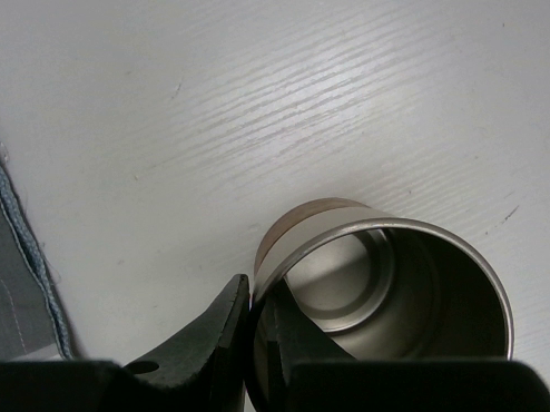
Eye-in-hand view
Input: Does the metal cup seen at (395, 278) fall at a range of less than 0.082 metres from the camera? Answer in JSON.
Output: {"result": false}
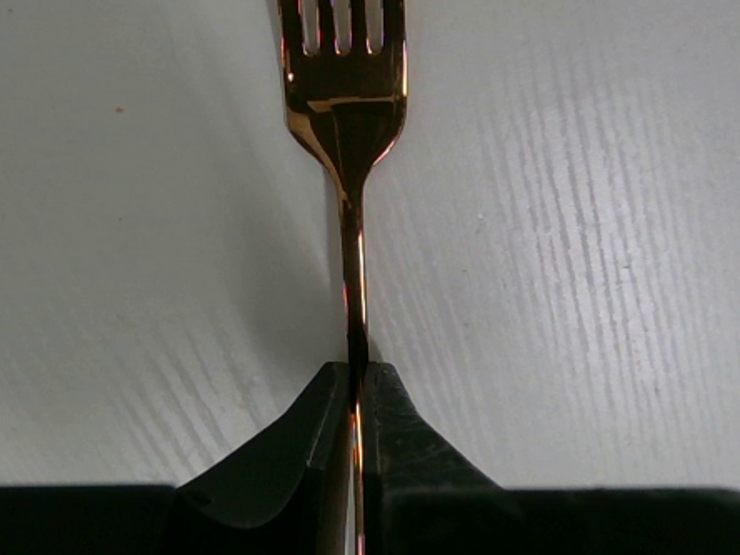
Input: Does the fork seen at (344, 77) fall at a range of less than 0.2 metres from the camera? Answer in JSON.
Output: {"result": true}
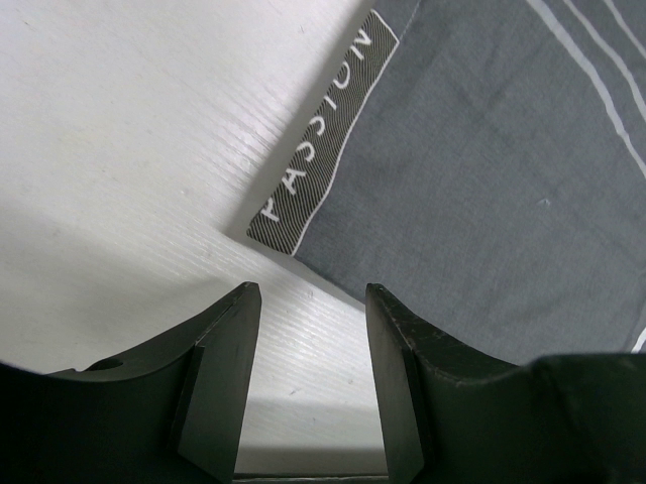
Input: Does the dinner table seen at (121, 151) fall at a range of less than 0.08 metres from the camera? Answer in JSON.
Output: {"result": false}
